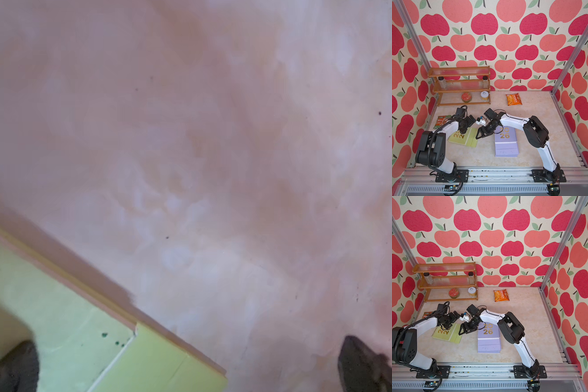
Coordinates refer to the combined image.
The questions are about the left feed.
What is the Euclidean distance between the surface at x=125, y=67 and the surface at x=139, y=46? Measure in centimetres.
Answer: 0.8 cm
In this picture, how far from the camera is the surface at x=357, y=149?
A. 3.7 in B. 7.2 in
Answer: B. 7.2 in
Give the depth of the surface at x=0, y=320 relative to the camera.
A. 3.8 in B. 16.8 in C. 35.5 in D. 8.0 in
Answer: A. 3.8 in
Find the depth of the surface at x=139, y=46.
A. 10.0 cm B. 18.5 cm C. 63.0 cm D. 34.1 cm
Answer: A. 10.0 cm
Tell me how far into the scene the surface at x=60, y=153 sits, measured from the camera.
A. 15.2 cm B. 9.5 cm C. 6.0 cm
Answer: B. 9.5 cm
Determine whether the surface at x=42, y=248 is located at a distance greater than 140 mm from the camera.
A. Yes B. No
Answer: B. No
